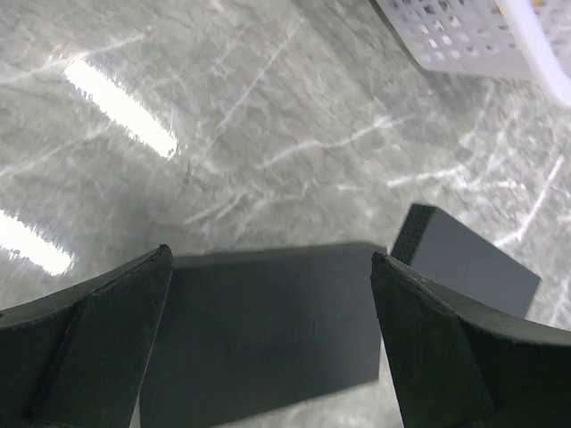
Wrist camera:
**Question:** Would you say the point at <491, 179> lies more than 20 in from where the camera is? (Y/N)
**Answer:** N

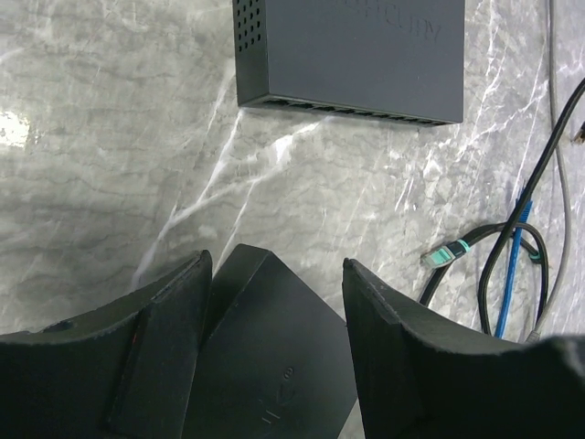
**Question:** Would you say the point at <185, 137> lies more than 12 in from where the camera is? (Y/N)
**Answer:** N

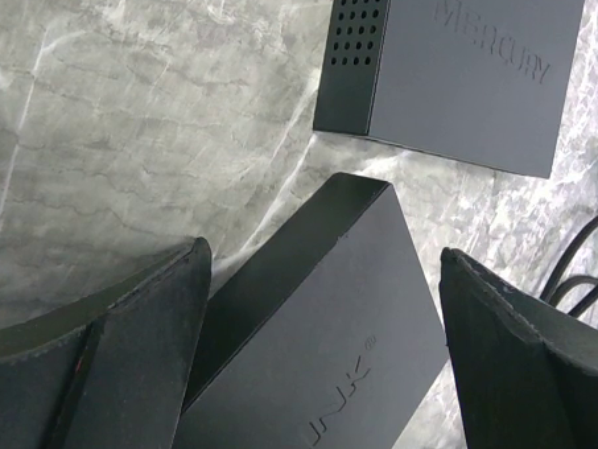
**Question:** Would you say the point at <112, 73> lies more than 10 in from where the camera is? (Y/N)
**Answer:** N

